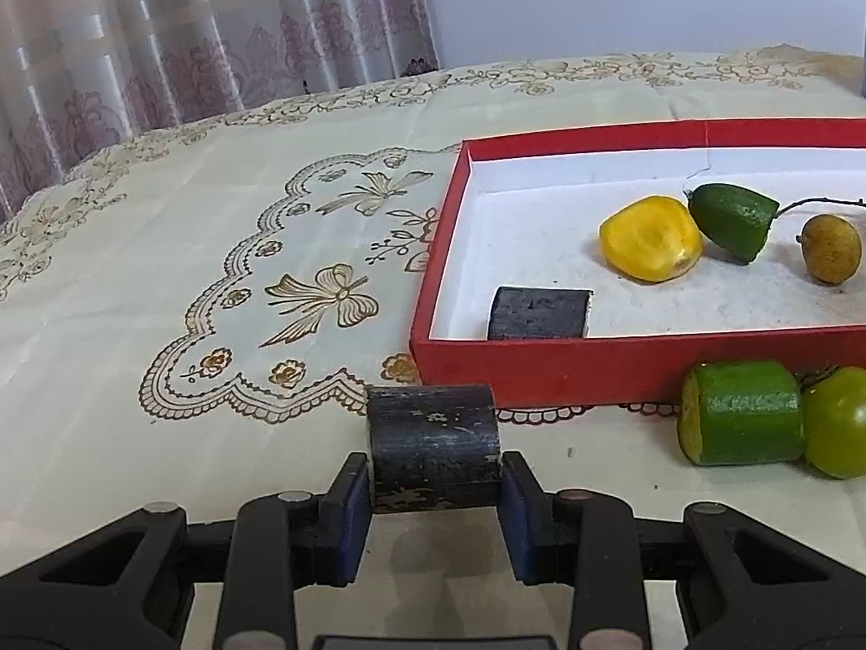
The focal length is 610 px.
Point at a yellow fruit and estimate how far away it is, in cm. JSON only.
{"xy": [649, 240], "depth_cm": 25.4}
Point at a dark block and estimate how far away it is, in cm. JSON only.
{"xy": [522, 310], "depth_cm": 20.9}
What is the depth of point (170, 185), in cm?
50.7
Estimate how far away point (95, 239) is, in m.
0.444
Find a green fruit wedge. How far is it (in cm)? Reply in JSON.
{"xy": [740, 410], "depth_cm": 16.4}
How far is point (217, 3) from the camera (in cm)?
89.1
